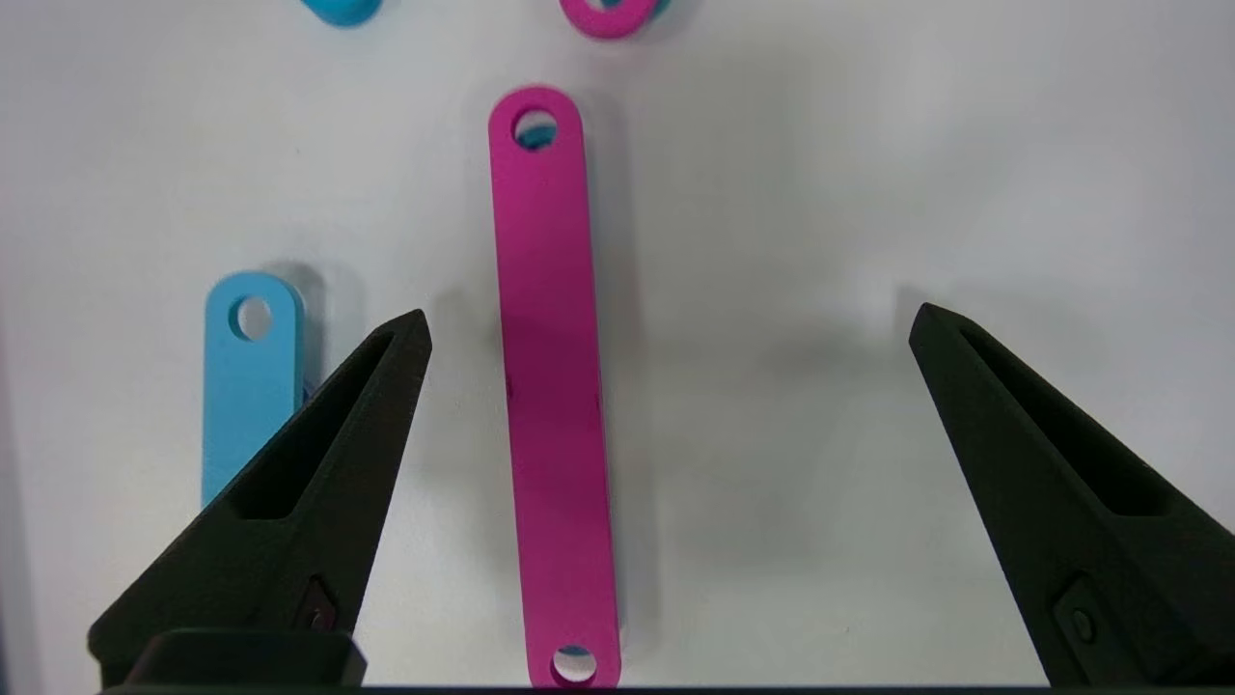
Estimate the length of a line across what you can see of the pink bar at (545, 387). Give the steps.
Actual span: about 1.9 cm
Opposite edges: (507, 390), (601, 383)
Apparent span = sqrt((601 - 507)^2 + (390 - 383)^2) = 94 px
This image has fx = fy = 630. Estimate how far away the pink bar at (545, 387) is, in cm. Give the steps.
Distance = focal length * actual span / apparent span = 630 * 1.9 / 94 = 12.7 cm
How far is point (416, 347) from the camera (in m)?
0.120
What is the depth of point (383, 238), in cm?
14.2
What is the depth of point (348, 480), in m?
0.090
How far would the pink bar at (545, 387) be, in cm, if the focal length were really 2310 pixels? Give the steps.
Distance = focal length * actual span / apparent span = 2310 * 1.9 / 94 = 46.7 cm
